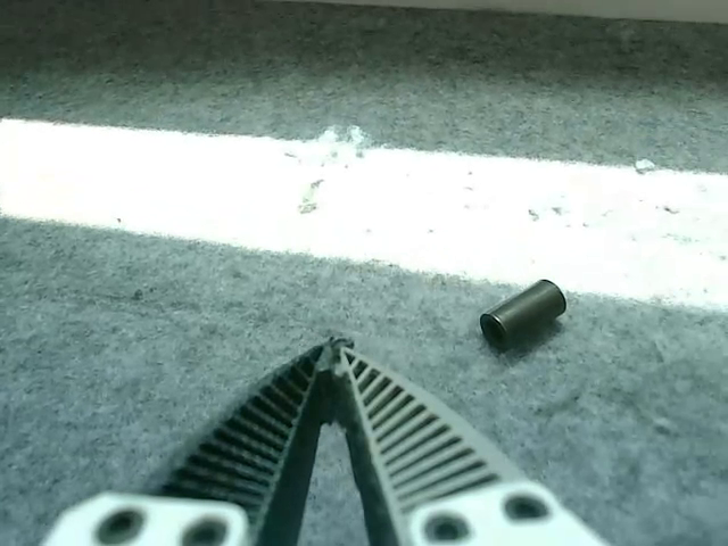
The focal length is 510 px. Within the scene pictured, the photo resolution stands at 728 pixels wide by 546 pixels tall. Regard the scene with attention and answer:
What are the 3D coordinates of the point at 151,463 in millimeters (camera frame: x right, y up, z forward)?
(-81, -73, 196)

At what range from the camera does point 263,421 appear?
0.10m

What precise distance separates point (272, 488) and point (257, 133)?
0.27 m

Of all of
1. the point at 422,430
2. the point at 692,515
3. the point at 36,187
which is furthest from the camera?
the point at 36,187

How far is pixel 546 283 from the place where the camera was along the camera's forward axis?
225 mm

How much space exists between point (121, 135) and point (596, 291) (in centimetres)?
28.4

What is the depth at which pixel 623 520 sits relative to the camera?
7.15 inches

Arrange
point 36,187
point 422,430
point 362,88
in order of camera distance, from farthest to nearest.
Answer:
point 362,88 > point 36,187 > point 422,430

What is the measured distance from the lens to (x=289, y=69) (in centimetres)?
35.7

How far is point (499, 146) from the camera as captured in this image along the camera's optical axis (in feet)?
1.00

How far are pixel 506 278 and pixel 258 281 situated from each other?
0.12m

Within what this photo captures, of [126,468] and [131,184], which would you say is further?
[131,184]

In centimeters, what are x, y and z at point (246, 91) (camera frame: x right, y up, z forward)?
(-7.8, 12.0, 34.2)

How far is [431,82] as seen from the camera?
0.35 meters

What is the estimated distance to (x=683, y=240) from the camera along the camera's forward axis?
25.9 centimetres

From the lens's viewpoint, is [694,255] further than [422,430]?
Yes

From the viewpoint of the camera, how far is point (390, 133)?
314 millimetres

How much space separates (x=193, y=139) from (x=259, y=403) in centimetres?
24.9

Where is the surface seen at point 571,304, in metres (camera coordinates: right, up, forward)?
(0.096, -0.015, 0.237)

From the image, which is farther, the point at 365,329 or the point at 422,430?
the point at 365,329

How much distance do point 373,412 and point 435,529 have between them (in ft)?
0.11

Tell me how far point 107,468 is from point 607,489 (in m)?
0.19

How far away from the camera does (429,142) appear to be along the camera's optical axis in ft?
1.01
